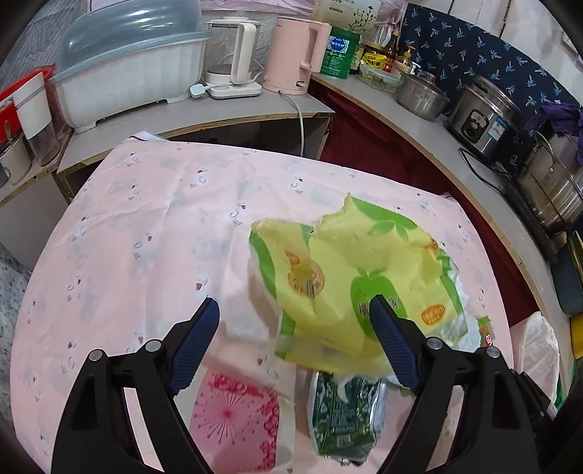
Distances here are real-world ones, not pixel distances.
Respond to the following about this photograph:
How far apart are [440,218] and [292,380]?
0.323 metres

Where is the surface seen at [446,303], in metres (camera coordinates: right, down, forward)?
(0.112, 0.048, 0.131)

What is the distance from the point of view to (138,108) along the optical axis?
15.90 inches

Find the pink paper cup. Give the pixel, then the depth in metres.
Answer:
(233, 417), 0.103 metres

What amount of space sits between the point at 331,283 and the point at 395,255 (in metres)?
0.050

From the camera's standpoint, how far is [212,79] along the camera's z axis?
46.8cm

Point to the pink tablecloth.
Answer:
(144, 225)

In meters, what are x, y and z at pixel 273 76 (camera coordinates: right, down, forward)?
(-0.053, -0.462, 0.532)

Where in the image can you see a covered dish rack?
(129, 71)

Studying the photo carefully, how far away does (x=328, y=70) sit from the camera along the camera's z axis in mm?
597

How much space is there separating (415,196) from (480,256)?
6.26 inches

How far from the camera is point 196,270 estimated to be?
0.651ft

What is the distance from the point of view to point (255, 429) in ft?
0.334

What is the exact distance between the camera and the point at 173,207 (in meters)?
0.236

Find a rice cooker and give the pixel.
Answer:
(484,118)

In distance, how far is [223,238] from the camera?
0.736 ft

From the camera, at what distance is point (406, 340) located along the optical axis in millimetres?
73

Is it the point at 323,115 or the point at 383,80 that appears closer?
the point at 323,115

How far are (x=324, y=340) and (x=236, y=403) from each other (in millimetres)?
71

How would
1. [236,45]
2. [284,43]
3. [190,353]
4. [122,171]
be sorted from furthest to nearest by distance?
[284,43] > [236,45] > [122,171] > [190,353]

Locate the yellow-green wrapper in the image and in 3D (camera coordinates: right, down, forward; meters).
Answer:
[347, 284], at (0.030, 0.026, 0.117)

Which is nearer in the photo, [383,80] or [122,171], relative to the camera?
[122,171]
